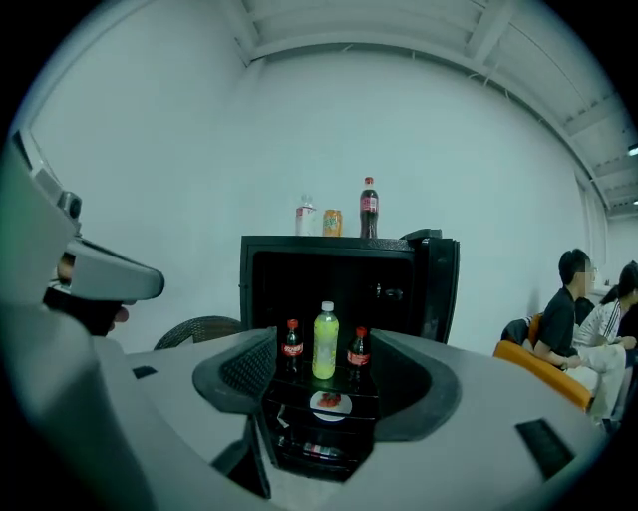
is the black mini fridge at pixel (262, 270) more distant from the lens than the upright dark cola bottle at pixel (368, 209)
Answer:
No.
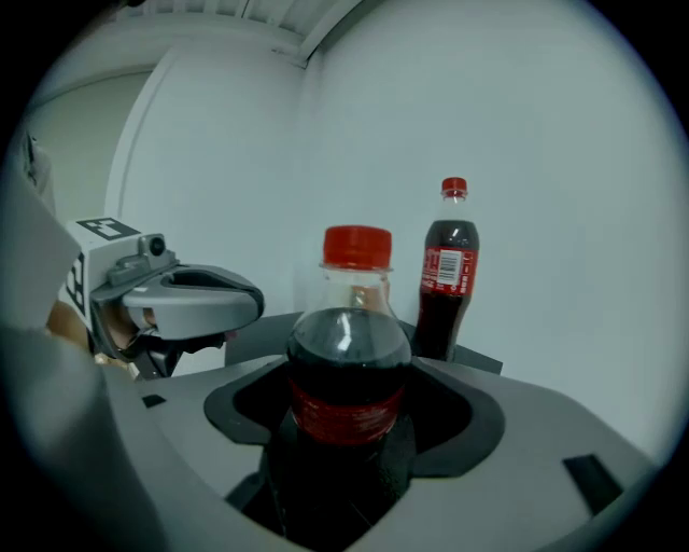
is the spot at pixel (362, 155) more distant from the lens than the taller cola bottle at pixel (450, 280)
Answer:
Yes.
